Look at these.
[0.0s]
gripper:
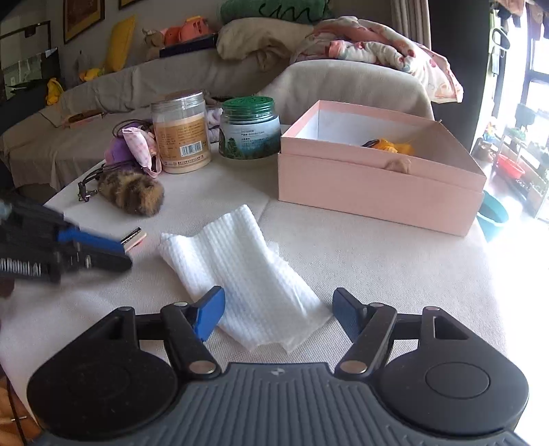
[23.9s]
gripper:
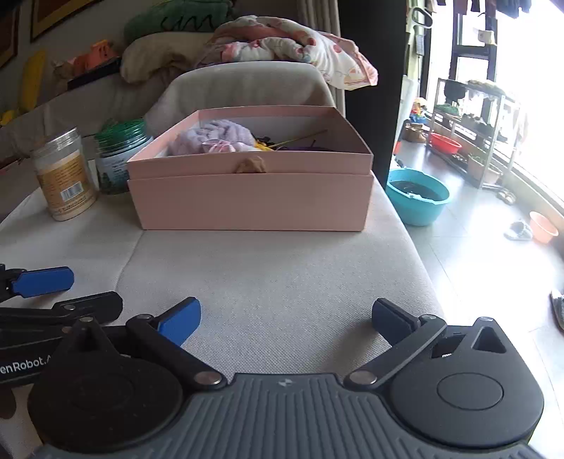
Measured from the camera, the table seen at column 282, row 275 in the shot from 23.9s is 0.18 meters away.
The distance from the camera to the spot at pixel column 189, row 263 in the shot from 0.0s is 0.15 meters.
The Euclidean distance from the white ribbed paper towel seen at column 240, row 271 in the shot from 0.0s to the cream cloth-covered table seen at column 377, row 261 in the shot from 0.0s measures 0.11 meters.
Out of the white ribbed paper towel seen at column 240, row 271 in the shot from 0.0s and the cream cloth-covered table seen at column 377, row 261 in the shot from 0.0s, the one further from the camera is the cream cloth-covered table.
